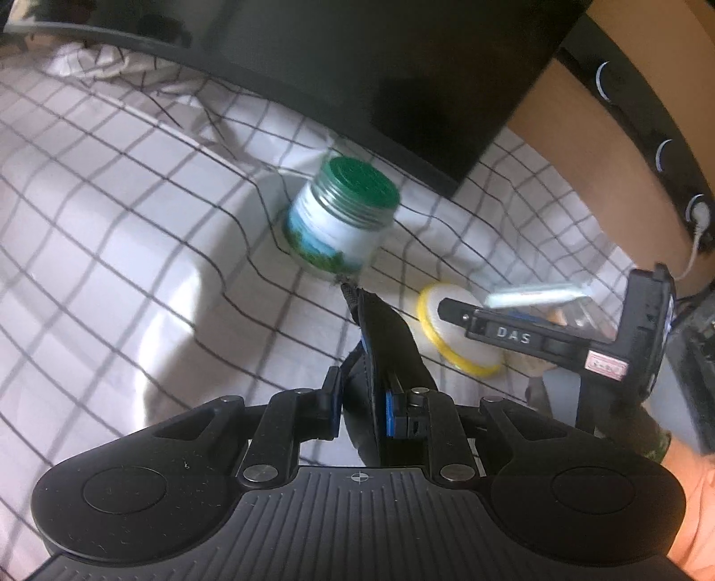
Give the depth of the point at (549, 124) relative to the camera.
Options: 116 mm | 199 mm | 343 mm
-> 343 mm
How far back from the lens is the point at (434, 90)?
Options: 242 mm | 127 mm
-> 242 mm
Can you tell how far the point at (314, 223) is from the camera?
Options: 237 mm | 469 mm | 927 mm
-> 237 mm
